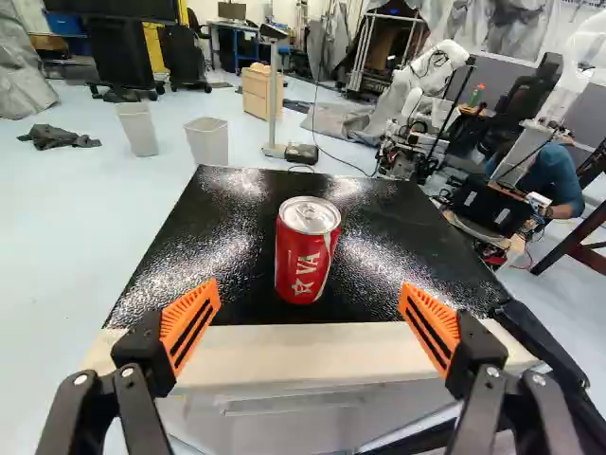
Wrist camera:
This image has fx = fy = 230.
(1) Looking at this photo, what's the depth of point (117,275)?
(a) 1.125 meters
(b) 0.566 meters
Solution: a
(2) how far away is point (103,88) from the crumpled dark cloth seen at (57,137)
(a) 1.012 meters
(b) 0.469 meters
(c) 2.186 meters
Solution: c
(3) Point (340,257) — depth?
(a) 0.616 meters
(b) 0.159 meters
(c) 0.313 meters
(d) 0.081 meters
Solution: c
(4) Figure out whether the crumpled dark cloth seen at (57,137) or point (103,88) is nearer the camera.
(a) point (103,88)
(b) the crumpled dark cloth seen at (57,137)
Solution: b
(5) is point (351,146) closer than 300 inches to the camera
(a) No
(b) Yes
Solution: b
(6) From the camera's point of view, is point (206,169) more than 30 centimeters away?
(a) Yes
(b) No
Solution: a
